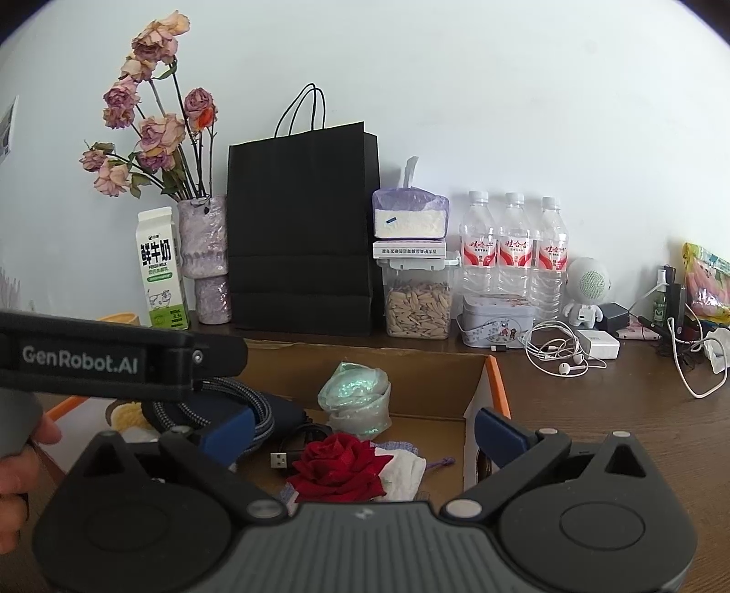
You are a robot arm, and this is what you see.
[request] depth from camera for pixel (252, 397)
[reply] roughly 0.248 meters
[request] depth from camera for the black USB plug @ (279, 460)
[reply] roughly 0.242 meters
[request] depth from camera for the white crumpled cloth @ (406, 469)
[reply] roughly 0.206 meters
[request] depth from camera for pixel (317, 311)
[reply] roughly 0.537 meters
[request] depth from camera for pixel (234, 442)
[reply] roughly 0.103 meters
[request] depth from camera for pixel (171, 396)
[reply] roughly 0.096 meters
